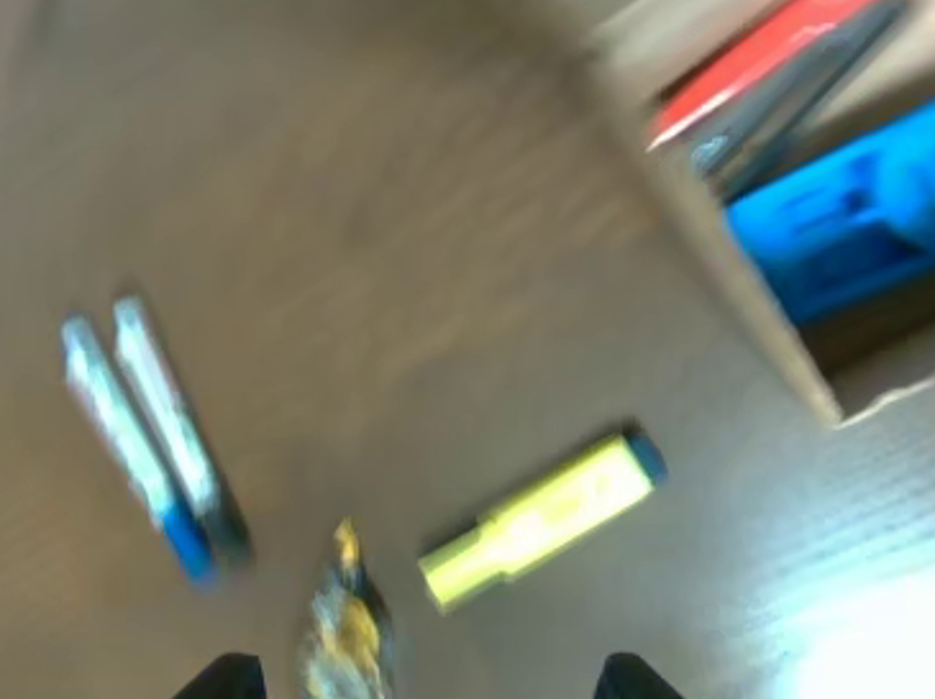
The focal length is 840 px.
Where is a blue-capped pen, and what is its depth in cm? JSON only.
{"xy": [93, 380], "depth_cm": 42.3}
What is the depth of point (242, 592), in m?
0.422
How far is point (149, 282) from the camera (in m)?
0.418
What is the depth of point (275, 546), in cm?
41.3
